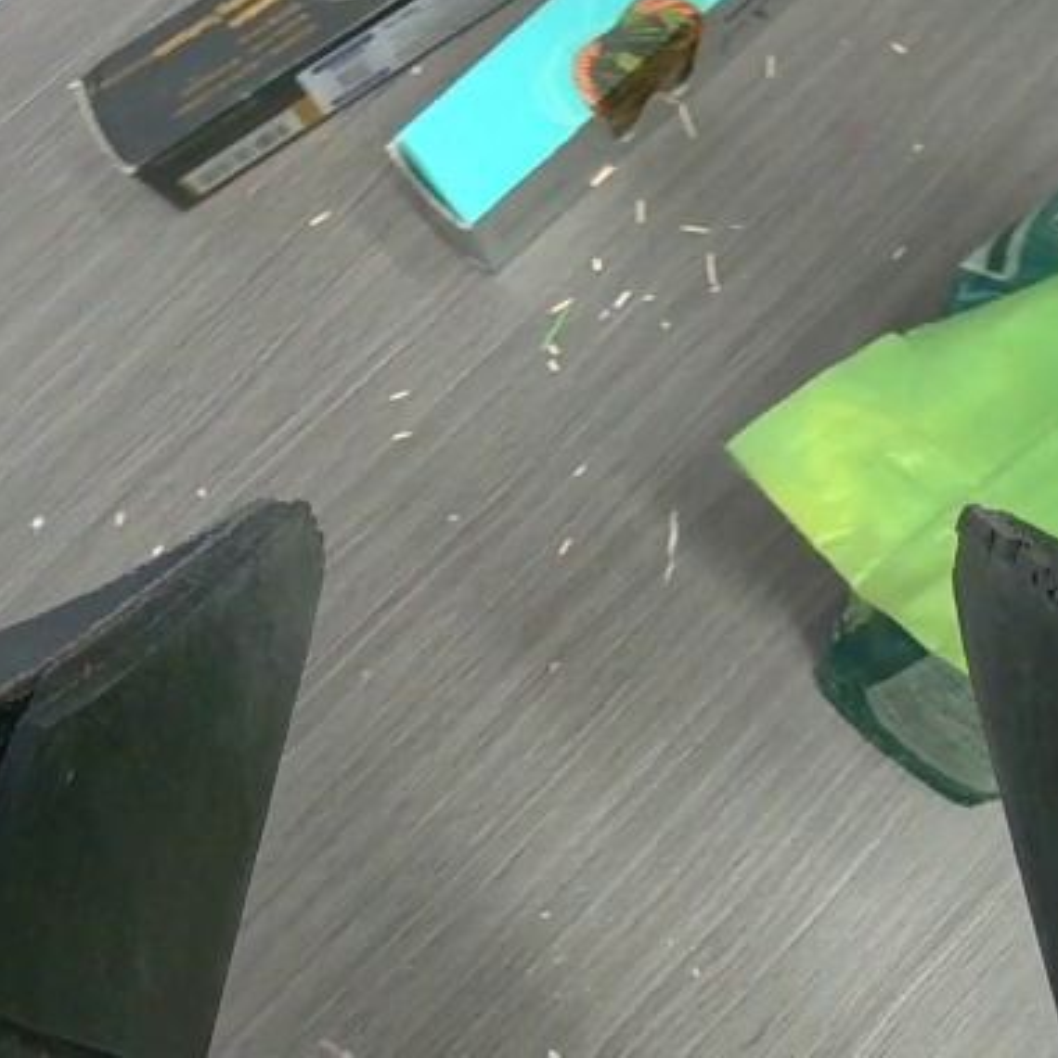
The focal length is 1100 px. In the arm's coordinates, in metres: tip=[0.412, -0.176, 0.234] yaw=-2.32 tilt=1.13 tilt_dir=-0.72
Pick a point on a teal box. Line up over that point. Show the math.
Teal box: at (505, 151)
Where the gripper would land: (684, 618)
Offset right in the picture ≈ -0.052 m
Offset up in the picture ≈ 0.141 m
Picture right, in the arm's axes = (cos(yaw), sin(yaw)) = (cos(-2.32), sin(-2.32)) = (-0.681, -0.732)
Picture up, in the arm's axes = (-sin(yaw), cos(yaw)) = (0.732, -0.681)
Move = offset right × picture right + offset up × picture up = -0.052 × (-0.681, -0.732) + 0.141 × (0.732, -0.681) = (0.139, -0.058) m
Target = tip + move = (0.412, -0.176) + (0.139, -0.058) = (0.551, -0.234) m
Length of the move = √(0.139² + (-0.058)²) = 0.151 m
Already lined up (within 0.02 m)? 0.151 ≥ 0.02, so no
